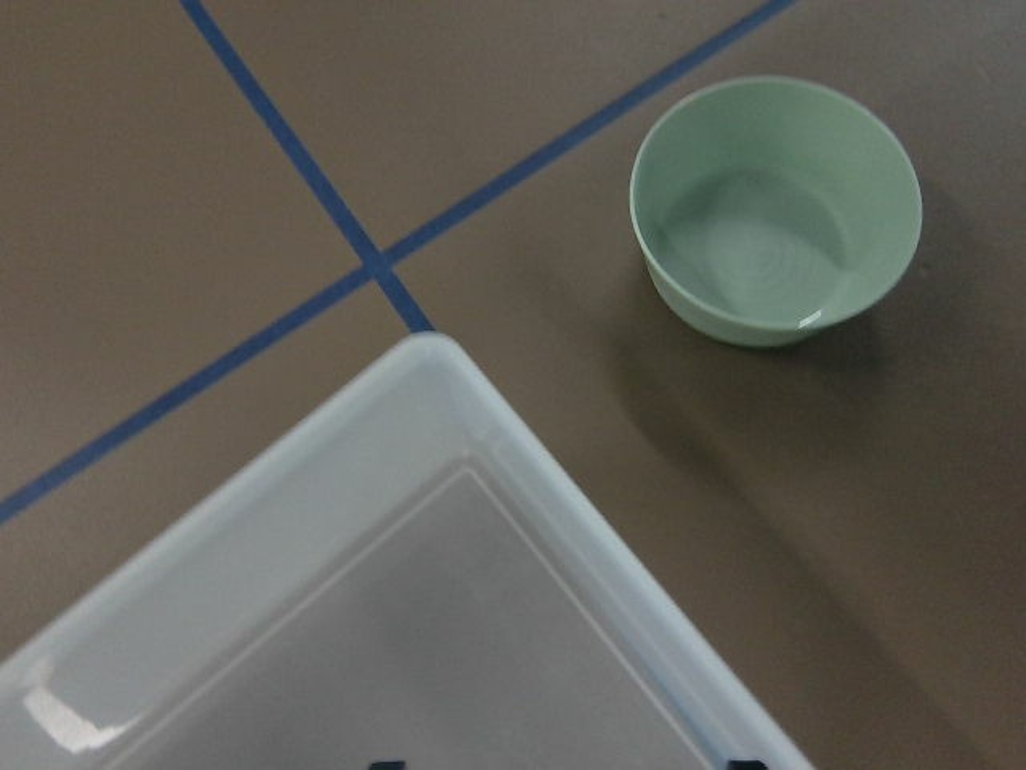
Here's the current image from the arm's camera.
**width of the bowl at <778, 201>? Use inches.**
Roughly 4.6 inches.

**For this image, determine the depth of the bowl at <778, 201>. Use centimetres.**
Roughly 35.5 centimetres.

